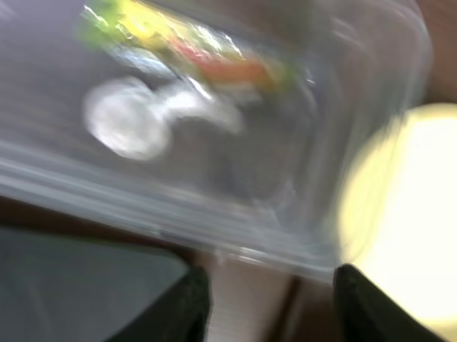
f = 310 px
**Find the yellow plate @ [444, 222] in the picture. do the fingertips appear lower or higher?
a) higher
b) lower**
b

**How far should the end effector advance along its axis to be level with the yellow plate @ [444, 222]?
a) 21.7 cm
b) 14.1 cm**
b

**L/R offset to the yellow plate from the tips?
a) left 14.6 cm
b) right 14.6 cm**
b

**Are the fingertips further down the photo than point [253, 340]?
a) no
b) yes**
a

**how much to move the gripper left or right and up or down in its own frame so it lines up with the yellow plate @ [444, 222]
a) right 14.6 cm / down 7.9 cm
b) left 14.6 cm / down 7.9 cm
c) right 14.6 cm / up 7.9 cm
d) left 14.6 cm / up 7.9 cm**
a

